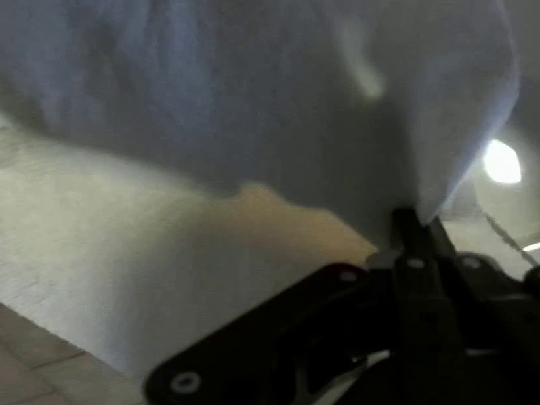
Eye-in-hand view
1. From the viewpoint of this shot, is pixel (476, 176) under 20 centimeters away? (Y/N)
Y
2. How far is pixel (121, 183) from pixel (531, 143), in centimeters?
13 centimeters
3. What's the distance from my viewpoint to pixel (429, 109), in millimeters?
138 millimeters
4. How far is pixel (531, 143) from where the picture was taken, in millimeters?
147 millimeters
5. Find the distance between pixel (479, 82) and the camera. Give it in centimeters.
13 centimeters
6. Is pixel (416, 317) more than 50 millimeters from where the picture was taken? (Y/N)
Y
